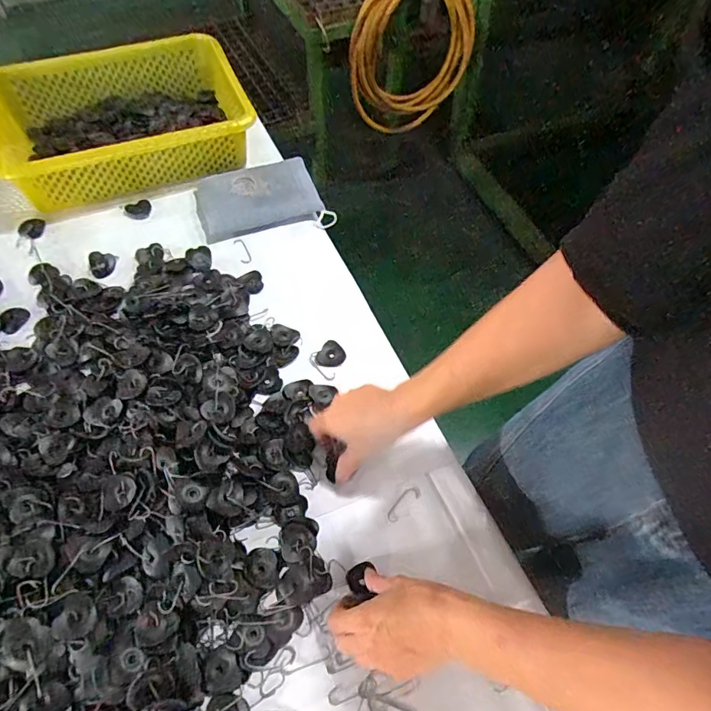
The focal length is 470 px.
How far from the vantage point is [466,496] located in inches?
19.74

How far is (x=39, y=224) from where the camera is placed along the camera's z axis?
676 millimetres

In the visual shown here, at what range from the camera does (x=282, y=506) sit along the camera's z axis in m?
0.48

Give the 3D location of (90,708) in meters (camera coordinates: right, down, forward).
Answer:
(-0.215, 0.288, 0.368)

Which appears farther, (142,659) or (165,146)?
(165,146)

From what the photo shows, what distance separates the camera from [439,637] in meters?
0.34

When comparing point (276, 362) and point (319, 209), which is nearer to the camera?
point (276, 362)

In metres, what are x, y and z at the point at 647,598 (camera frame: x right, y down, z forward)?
(0.224, 0.187, 0.346)

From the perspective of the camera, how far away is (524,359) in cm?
36.5

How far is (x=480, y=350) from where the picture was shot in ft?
1.22

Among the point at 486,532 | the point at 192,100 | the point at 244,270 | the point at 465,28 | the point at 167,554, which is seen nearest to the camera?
the point at 167,554

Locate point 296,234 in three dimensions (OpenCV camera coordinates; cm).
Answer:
(-8.5, -17.5, 70.1)

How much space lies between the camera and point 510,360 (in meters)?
0.37

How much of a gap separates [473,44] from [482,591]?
4.894 feet

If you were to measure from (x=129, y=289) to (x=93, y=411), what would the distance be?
17.8 centimetres

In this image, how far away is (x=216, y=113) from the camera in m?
0.84

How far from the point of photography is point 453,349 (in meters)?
0.40

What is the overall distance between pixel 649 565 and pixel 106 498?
1.589 ft

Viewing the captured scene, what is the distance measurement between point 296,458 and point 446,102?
1.37 metres

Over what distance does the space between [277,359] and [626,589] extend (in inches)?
16.53

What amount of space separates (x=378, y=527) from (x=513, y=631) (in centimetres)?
19.3

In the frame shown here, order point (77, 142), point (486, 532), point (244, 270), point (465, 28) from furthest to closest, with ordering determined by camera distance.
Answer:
point (465, 28) > point (77, 142) > point (244, 270) > point (486, 532)

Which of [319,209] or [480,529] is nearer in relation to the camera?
[480,529]
